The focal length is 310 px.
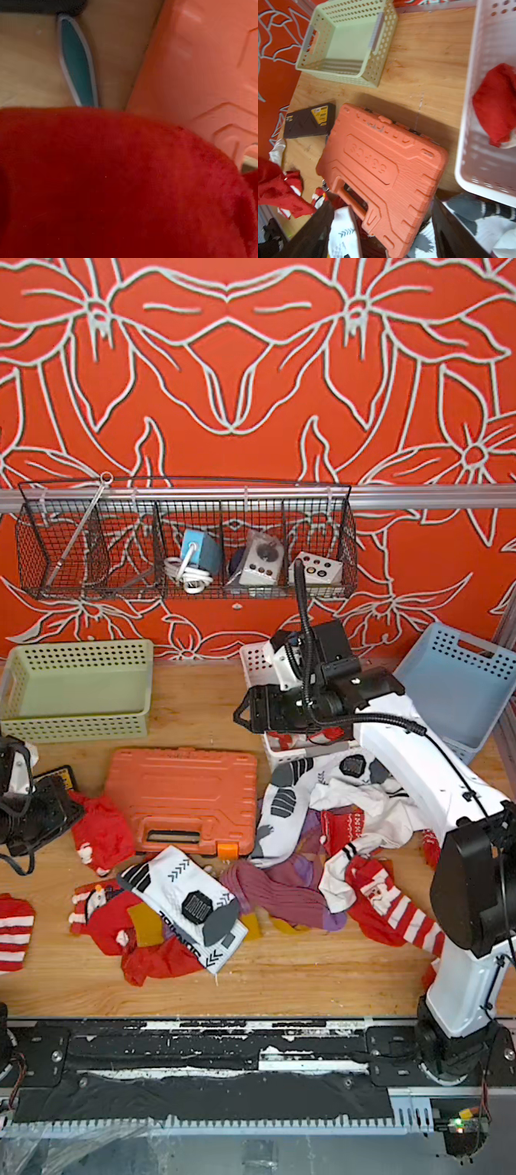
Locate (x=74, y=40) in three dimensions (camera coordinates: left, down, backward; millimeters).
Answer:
(32, -57, -244)

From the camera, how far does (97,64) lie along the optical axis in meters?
0.26

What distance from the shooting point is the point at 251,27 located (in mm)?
223

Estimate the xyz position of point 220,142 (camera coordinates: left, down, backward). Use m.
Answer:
(-0.065, 0.009, -0.219)

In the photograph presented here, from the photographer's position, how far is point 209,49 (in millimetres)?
217

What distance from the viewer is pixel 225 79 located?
0.721ft

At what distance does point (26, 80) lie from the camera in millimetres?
250

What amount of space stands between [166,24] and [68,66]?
0.07 metres

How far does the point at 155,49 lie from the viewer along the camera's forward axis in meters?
0.22

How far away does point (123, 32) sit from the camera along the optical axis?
0.859 feet

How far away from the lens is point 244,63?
0.729 ft

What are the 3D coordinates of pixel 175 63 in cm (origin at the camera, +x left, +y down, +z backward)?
(-3.2, -4.1, -21.3)

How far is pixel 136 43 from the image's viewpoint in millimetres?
264
